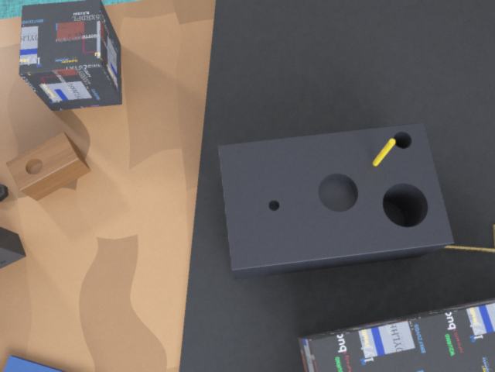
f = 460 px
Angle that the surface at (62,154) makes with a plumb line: 90°
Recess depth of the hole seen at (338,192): 1.2 cm
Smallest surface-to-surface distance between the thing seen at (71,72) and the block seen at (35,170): 4.3 cm
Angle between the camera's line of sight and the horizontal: 73°
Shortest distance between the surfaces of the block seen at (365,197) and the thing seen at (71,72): 13.4 cm
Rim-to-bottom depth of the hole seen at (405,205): 5.9 cm
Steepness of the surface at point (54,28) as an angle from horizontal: 0°
